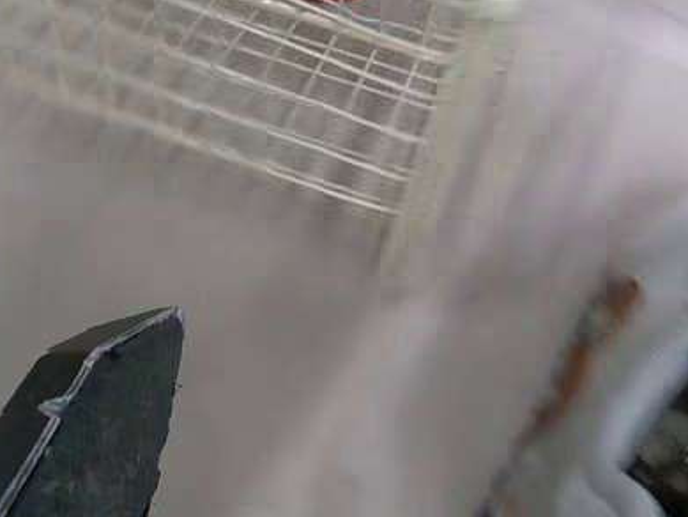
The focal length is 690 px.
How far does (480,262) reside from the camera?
205mm

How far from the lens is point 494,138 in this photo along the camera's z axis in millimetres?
230

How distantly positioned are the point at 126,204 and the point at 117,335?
0.12 m

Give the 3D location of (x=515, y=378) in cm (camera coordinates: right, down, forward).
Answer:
(4.7, 3.3, 18.6)

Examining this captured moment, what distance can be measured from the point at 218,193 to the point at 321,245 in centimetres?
3.4

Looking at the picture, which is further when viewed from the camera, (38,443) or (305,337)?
(305,337)

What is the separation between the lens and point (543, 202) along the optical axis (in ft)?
0.72

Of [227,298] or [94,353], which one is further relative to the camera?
[227,298]

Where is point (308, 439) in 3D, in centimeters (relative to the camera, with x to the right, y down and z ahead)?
(-0.9, 4.5, 17.2)

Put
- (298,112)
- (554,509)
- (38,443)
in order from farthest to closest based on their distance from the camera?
(298,112)
(554,509)
(38,443)

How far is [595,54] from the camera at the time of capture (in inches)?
10.29

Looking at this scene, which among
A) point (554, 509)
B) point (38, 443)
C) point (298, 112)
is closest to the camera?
point (38, 443)

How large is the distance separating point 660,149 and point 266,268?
5.78 inches

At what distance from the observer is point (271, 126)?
0.725 ft

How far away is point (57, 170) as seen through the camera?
0.20 m

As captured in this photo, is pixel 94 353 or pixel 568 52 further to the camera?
pixel 568 52

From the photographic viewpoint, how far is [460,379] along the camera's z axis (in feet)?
0.61

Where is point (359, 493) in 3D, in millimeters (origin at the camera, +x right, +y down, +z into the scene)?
(4, 56, 167)

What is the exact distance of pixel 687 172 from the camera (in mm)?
234

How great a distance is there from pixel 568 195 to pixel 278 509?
0.435 feet

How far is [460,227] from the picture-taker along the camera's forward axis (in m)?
0.21

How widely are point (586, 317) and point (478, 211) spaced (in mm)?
46

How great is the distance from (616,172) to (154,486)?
191 mm
